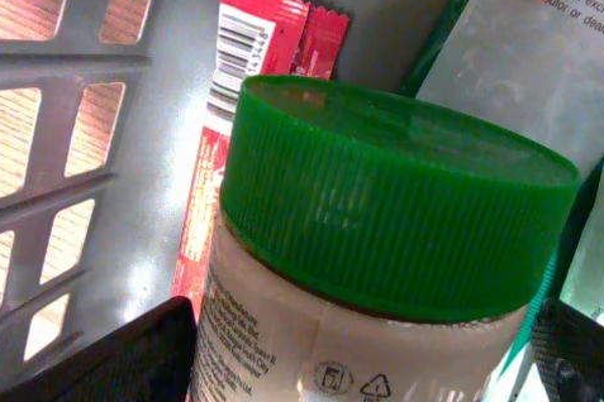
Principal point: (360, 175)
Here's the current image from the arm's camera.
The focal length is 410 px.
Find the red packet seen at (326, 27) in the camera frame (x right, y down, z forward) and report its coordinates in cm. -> (-0.9, -3.9, 10.8)
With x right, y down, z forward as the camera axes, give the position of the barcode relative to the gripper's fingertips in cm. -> (-3.0, -7.2, 1.2)
